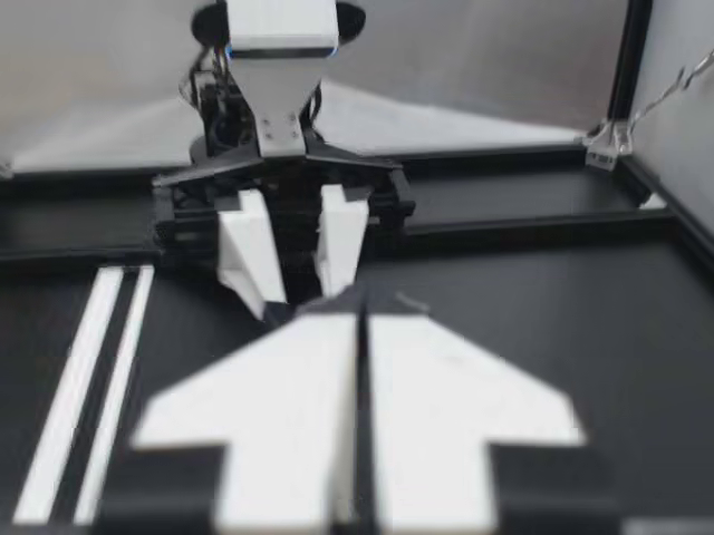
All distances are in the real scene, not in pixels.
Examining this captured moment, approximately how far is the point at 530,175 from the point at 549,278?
19.4 centimetres

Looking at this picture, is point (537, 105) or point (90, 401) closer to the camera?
point (90, 401)

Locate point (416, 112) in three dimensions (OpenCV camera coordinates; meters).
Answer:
(0.079, -0.209, 0.894)

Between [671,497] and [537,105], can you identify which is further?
[537,105]

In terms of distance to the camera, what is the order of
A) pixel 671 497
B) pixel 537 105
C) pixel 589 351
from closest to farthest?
pixel 671 497
pixel 589 351
pixel 537 105

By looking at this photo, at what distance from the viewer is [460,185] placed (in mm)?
759

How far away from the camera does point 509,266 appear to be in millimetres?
634

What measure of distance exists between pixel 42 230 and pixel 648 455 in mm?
565

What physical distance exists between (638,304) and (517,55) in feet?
1.34

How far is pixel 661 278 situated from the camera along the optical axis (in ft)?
2.03

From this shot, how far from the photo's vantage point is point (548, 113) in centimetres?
90.7

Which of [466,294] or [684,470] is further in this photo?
[466,294]

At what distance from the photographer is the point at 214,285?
0.61 meters

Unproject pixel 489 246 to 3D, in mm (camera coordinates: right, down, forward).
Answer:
(126, -29, 660)

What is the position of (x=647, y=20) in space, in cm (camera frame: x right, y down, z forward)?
(34.1, -29.9, 82.2)

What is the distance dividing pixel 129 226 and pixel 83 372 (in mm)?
207

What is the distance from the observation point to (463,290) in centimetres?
60.6

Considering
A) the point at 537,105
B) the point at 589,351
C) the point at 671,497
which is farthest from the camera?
the point at 537,105

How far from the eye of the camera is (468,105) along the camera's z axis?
0.90m

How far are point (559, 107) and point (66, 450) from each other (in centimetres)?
71.1

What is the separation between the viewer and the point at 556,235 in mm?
669

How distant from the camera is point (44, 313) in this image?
0.58 m

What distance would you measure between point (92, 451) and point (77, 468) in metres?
0.01
